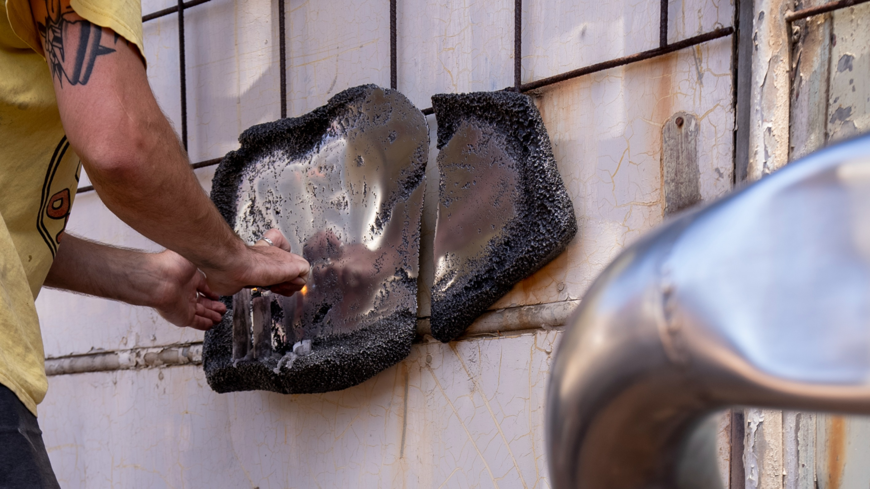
What's the actual width across the wooden plank at pixel <679, 163>? Reply in plain English. Just about 6 cm.
Let me know the depth of the metal rebar bar at pixel <552, 79>. Reply in plain English. Looks like 190 cm.
If I drew a straight line from the wooden plank at pixel <679, 163> to the metal rebar bar at pixel <552, 79>, how long would it be? Reply in plain English. Close to 29 cm.
the depth at the wooden plank at pixel <679, 163>? Reply in plain English. Around 175 cm.
